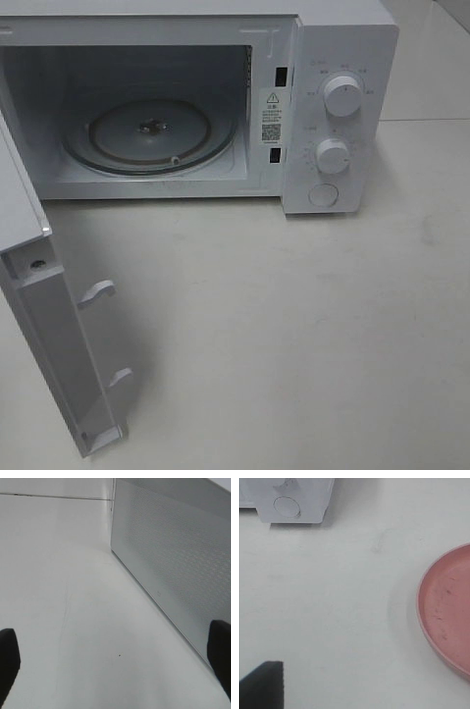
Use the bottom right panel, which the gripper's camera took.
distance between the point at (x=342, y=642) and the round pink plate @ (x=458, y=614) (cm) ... 14.0
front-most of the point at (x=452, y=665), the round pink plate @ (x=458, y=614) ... point at (x=452, y=665)
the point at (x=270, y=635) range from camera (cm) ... 42.3
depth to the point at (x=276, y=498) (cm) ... 49.4
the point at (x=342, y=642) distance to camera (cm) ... 40.7
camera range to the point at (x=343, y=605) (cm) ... 44.2
